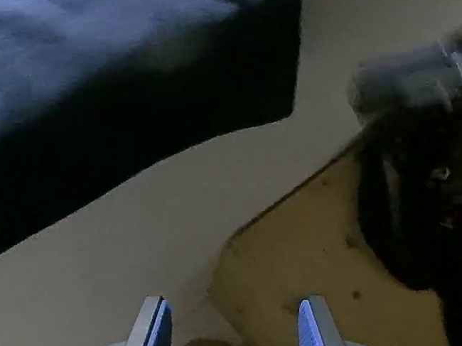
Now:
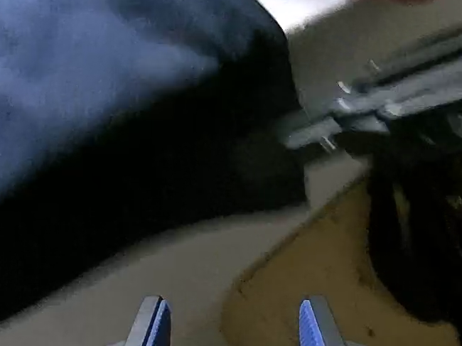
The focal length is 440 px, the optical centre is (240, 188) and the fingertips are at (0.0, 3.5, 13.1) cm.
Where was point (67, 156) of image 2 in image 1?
[103, 83]
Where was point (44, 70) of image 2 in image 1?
[84, 8]
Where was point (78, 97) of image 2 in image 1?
[116, 32]
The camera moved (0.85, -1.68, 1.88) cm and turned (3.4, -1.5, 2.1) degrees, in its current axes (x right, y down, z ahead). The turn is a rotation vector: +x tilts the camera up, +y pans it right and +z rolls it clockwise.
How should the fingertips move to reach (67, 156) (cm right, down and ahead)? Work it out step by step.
Match in image 1: (103, 83)
Lens distortion: large, but it mostly cancels out here
With the camera's turn undone = (103, 83) rotated by (-3.4, 1.5, -2.1) degrees = (114, 116)
Disparity in x = 114 − 67 = 47 px
Pixels from centre = 114 − 240 = -126 px
Depth = (focal length × move right − pixels from centre × move ahead) ÷ disparity = (440 × 0.85 − (-126) × 1.88) ÷ 47 = (374 − (-236.88)) ÷ 47 = 610.88 ÷ 47 = 13.0 cm
Right of the camera ≈ -5.4 cm
Down from the camera ≈ -1.0 cm
Offset = (right, down, depth) − fingertips = (-5.4, -1.0, 13.0) − (0.0, 3.5, 13.1) = (-5.4, -4.5, -0.1) cm
Between the fingers? no
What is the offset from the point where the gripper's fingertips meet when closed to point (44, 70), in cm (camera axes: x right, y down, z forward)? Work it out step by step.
Match in image 1: (84, 8)
Lens distortion: large, but it mostly cancels out here
With the camera's turn undone = (84, 8) rotated by (-3.4, 1.5, -2.1) degrees = (94, 45)
Disparity in x = 94 − 44 = 50 px
Pixels from centre = 94 − 240 = -146 px
Depth = (focal length × move right − pixels from centre × move ahead) ÷ disparity = (440 × 0.85 − (-146) × 1.88) ÷ 50 = (374 − (-274.48)) ÷ 50 = 648.48 ÷ 50 = 13.0 cm
Right of the camera ≈ -6.4 cm
Down from the camera ≈ -3.9 cm
Offset = (right, down, depth) − fingertips = (-6.4, -3.9, 13.0) − (0.0, 3.5, 13.1) = (-6.4, -7.4, -0.1) cm
Between the fingers? no
